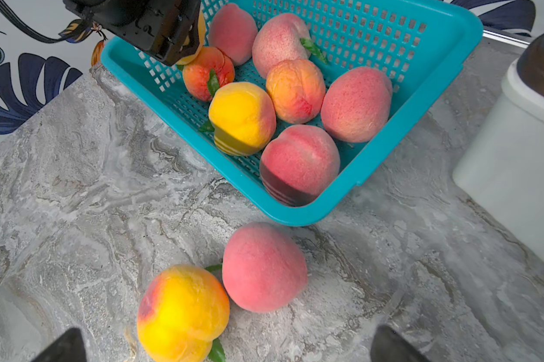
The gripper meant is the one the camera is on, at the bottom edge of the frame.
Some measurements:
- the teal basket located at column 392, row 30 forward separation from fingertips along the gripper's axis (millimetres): 293
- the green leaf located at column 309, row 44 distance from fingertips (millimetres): 368
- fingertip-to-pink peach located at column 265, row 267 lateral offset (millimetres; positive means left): -26
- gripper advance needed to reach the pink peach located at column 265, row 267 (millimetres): 121
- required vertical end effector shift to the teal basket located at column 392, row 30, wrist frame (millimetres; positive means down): -82
